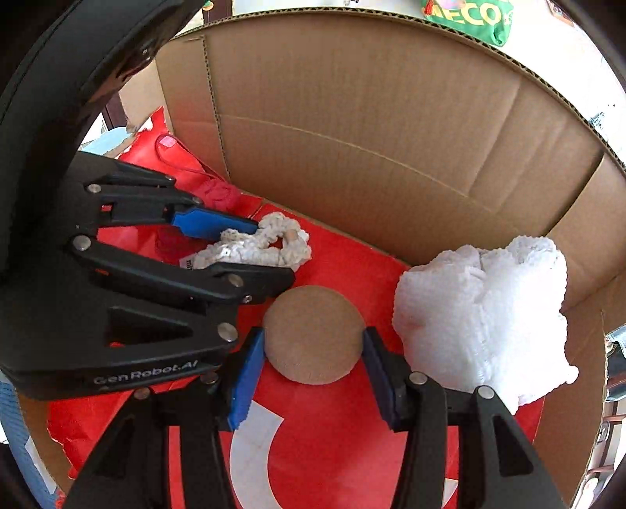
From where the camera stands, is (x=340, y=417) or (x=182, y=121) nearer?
(x=340, y=417)

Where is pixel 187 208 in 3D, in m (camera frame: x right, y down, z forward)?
(-0.068, -0.034, 0.113)

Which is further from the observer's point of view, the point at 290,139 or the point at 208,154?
the point at 208,154

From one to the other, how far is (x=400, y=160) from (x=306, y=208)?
0.255 feet

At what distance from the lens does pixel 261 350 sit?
107 millimetres

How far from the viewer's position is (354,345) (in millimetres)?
113

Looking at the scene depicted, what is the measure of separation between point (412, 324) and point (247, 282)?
76 mm

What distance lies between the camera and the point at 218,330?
0.070 metres

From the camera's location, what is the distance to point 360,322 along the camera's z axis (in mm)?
120

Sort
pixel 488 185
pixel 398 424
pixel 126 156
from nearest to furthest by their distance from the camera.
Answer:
1. pixel 398 424
2. pixel 488 185
3. pixel 126 156

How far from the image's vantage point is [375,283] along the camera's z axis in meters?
0.147

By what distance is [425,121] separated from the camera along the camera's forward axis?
3.12 inches

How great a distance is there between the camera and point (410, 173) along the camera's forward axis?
104mm

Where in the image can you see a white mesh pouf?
(481, 317)

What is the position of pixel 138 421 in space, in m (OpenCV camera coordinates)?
(-0.052, 0.044, 0.046)

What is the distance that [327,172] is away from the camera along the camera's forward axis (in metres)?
0.129

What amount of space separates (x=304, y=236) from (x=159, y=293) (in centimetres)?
9.5

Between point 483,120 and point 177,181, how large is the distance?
20.9 centimetres

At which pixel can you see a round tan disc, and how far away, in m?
(313, 336), 0.114 m
